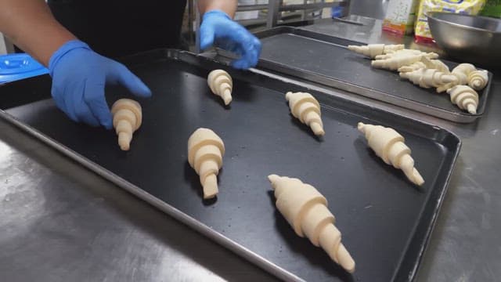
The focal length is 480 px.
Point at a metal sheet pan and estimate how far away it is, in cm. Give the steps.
Location: (353, 71)
Opposite edges: (259, 36), (480, 116)
Size in the image = √((480 - 259)² + (116 - 36)²) = 235 px
True size ≈ 49.4 cm
Depth = focal length × true size / size in the image = 480 × 49.4 / 235 = 100.9 cm
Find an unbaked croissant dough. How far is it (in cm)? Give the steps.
Location: (310, 217)
Opposite edges: (275, 175), (354, 270)
Size in the image = √((354 - 275)² + (270 - 175)²) = 124 px
True size ≈ 14.5 cm
Depth = focal length × true size / size in the image = 480 × 14.5 / 124 = 56.1 cm
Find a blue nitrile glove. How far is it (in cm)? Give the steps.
Location: (88, 83)
Opposite edges: (48, 62), (148, 96)
Size in the image = √((148 - 48)² + (96 - 62)²) = 106 px
True size ≈ 16.0 cm
Depth = focal length × true size / size in the image = 480 × 16.0 / 106 = 72.5 cm
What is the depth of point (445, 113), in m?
0.841
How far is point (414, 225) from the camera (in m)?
0.609
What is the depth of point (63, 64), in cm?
74.3
